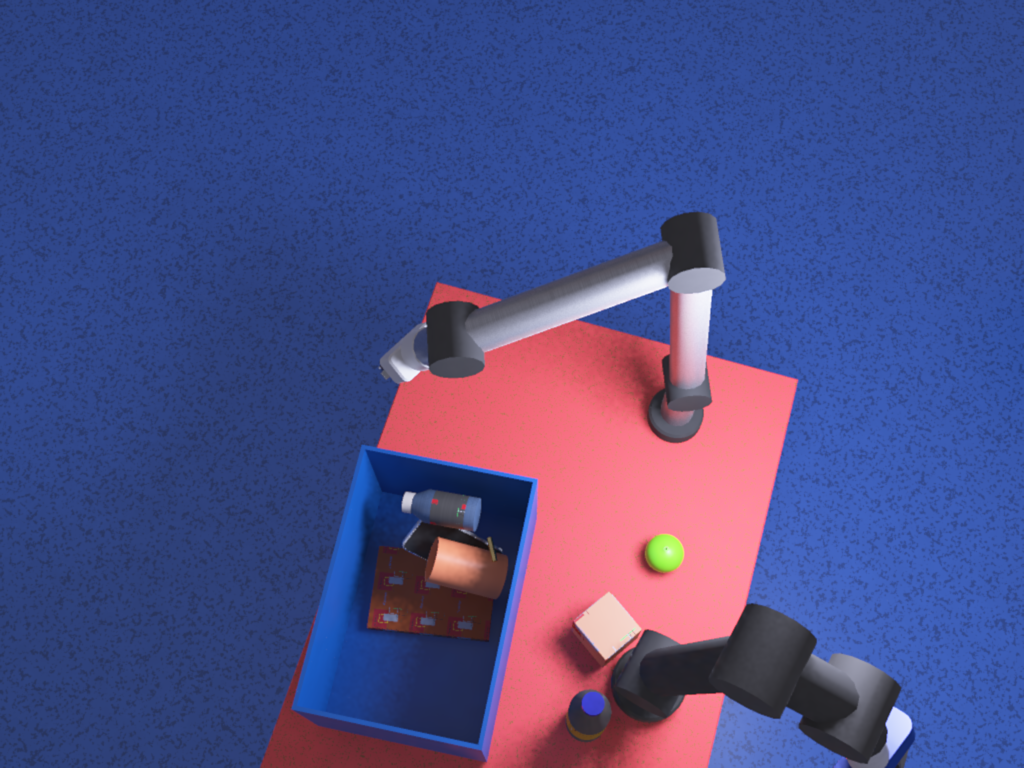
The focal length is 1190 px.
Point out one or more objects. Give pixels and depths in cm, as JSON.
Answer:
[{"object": "book", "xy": [423, 601], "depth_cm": 184.1}, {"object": "bottle", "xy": [444, 509], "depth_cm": 172.1}]

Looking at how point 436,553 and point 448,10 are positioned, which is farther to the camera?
point 448,10

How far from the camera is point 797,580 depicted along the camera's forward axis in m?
2.624

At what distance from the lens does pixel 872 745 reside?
4.386 ft

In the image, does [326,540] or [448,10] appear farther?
[448,10]

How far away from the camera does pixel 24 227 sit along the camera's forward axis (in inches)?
117.07

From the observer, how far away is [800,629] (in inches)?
50.22

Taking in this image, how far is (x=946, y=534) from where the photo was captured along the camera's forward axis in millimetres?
2657

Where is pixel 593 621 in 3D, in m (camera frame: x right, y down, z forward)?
(0.121, 0.353, 1.771)

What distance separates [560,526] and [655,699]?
353 mm

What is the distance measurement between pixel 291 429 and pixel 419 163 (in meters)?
0.766

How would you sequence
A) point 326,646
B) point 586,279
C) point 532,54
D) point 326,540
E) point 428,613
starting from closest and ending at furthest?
1. point 586,279
2. point 326,646
3. point 428,613
4. point 326,540
5. point 532,54

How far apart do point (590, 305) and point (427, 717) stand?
0.737 metres

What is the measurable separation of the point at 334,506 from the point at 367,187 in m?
0.831

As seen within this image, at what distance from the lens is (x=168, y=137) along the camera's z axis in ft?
10.056

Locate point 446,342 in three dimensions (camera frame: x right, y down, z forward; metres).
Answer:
(-0.079, -0.050, 1.429)

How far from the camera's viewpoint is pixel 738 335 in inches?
111.87

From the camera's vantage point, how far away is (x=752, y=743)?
249.9cm
